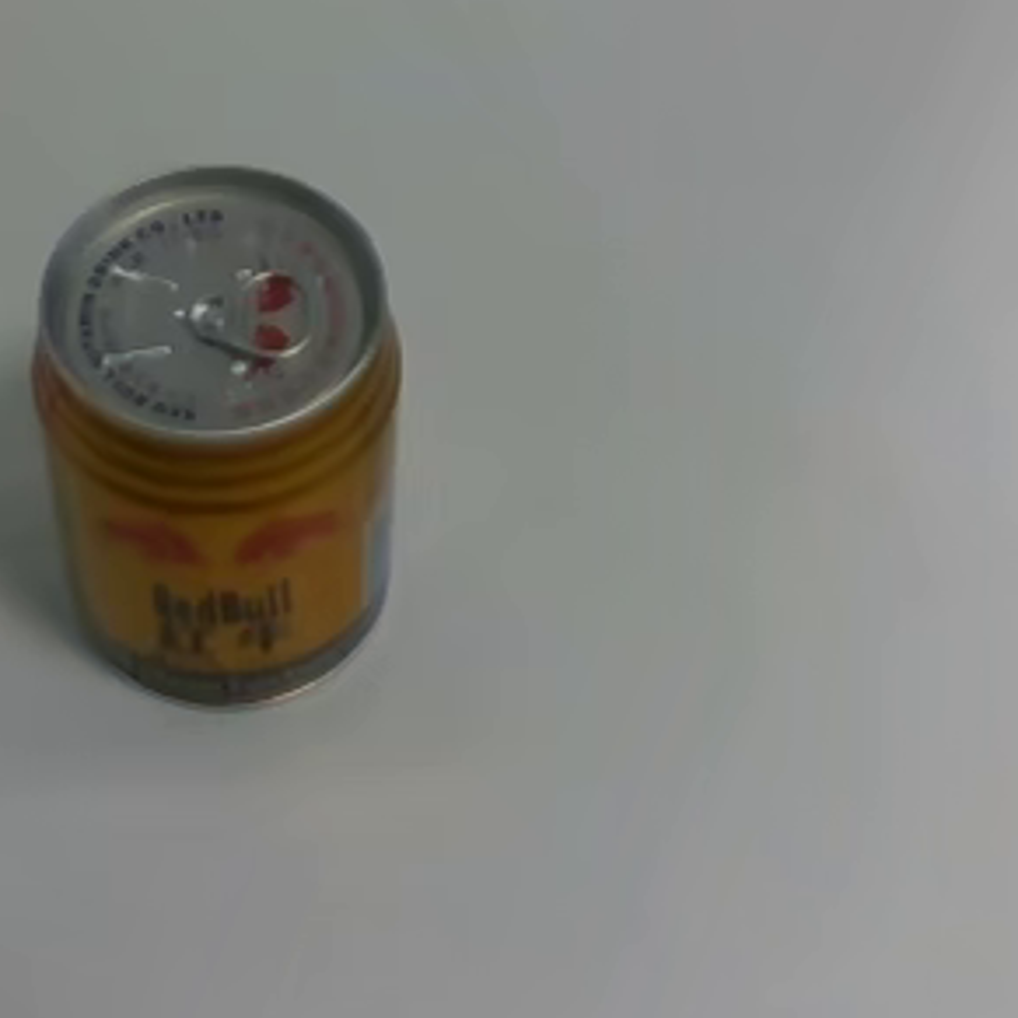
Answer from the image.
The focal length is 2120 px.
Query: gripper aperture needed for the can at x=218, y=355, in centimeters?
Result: 6.0 cm
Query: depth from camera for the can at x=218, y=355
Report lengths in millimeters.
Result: 357 mm
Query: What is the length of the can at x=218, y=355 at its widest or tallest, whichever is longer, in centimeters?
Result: 10.3 cm
